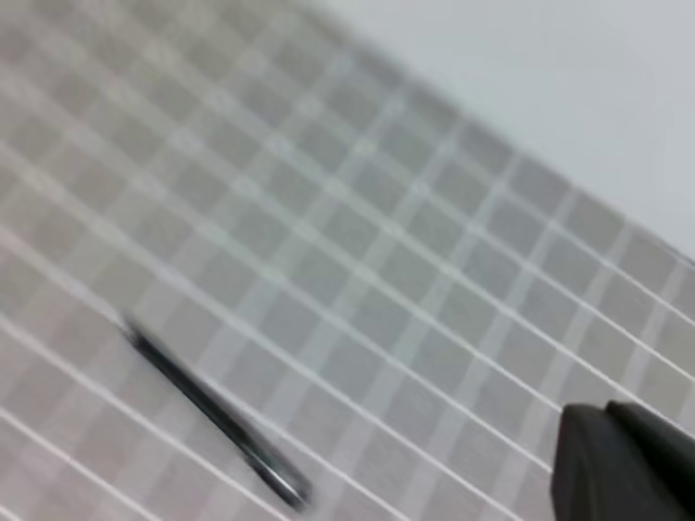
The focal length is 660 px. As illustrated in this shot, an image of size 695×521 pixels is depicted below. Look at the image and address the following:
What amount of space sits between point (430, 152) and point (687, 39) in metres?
0.175

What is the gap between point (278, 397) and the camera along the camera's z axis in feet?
1.311

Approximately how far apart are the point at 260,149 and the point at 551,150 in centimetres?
20.7

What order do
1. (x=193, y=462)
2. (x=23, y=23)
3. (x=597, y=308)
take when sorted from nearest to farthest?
1. (x=193, y=462)
2. (x=23, y=23)
3. (x=597, y=308)

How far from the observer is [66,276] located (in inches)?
15.34

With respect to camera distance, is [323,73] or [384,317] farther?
[323,73]

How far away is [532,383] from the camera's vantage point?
441mm

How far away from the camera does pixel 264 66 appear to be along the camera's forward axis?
459mm

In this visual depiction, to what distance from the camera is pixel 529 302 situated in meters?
0.458

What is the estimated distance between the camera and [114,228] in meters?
0.404

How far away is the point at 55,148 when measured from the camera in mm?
408

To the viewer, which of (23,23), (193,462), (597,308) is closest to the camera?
(193,462)

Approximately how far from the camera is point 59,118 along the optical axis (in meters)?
0.413

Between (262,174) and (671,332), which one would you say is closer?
(262,174)

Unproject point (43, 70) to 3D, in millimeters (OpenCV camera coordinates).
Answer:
(-184, -132, 419)

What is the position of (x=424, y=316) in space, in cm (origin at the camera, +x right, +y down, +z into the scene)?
(5.8, 2.5, 43.7)

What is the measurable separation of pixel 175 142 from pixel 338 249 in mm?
126

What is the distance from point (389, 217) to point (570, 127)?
0.135m

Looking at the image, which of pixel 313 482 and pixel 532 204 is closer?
pixel 313 482

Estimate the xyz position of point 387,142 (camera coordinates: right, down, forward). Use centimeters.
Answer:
(3.6, -9.7, 46.7)

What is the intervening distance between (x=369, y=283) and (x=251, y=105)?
0.145m

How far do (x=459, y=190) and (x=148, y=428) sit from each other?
0.860 feet

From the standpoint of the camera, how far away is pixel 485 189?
1.561 feet
